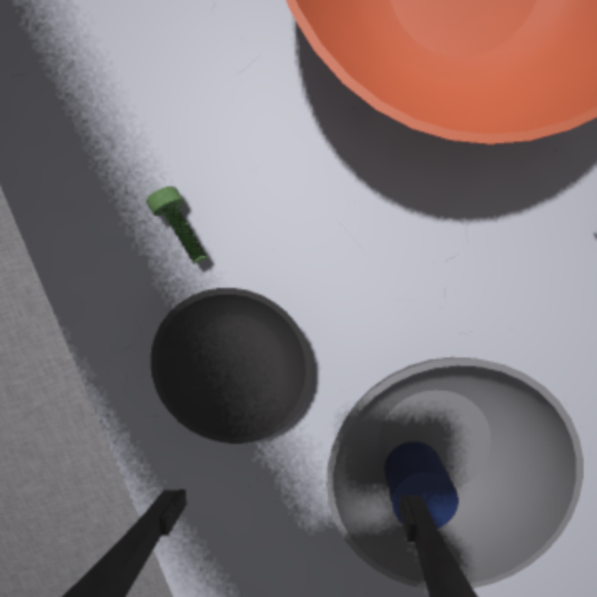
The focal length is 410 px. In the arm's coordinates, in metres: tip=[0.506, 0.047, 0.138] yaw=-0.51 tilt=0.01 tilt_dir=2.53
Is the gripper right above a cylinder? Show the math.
Cylinder: pixel (421, 478)
Going straight down, the gripper lands at: (311, 394)
Gap right in the image ~ 0.051 m
Gap up in the image ~ -0.024 m
Image right, in the arm's axes = (cos(yaw), sin(yaw)) = (cos(-0.51), sin(-0.51)) = (0.873, -0.488)
Image up, in the arm's axes = (-sin(yaw), cos(yaw)) = (0.488, 0.873)
Move = gap right * image right + gap up * image up = 0.051 * (0.873, -0.488) + (-0.024) * (0.488, 0.873) = (0.033, -0.046) m
New position = tip + move = (0.506, 0.047) + (0.033, -0.046) = (0.539, 0.001) m
Distance to move = sqrt(0.033**2 + (-0.046)**2) = 0.057 m
Lined up (within 0.02 m)? 0.057 >= 0.02, so no
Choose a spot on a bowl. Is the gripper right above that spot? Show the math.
Bowl: pixel (231, 365)
Going straight down, the gripper lands at: (311, 394)
Gap right in the image ~ -0.040 m
Gap up in the image ~ 0.016 m
Image right, in the arm's axes = (cos(yaw), sin(yaw)) = (cos(-0.51), sin(-0.51)) = (0.873, -0.488)
Image up, in the arm's axes = (-sin(yaw), cos(yaw)) = (0.488, 0.873)
Move = gap right * image right + gap up * image up = -0.040 * (0.873, -0.488) + 0.016 * (0.488, 0.873) = (-0.027, 0.033) m
New position = tip + move = (0.506, 0.047) + (-0.027, 0.033) = (0.479, 0.080) m
Distance to move = sqrt((-0.027)**2 + 0.033**2) = 0.043 m
Lined up (within 0.02 m)? 0.043 >= 0.02, so no
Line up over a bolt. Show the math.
Bolt: pixel (177, 220)
Going straight down, the gripper lands at: (311, 394)
Gap right in the image ~ -0.061 m
Gap up in the image ~ 0.085 m
Image right, in the arm's axes = (cos(yaw), sin(yaw)) = (cos(-0.51), sin(-0.51)) = (0.873, -0.488)
Image up, in the arm's axes = (-sin(yaw), cos(yaw)) = (0.488, 0.873)
Move = gap right * image right + gap up * image up = -0.061 * (0.873, -0.488) + 0.085 * (0.488, 0.873) = (-0.012, 0.104) m
New position = tip + move = (0.506, 0.047) + (-0.012, 0.104) = (0.494, 0.151) m
Distance to move = sqrt((-0.012)**2 + 0.104**2) = 0.105 m
Lined up before the move (within 0.02 m)? 0.105 >= 0.02, so no
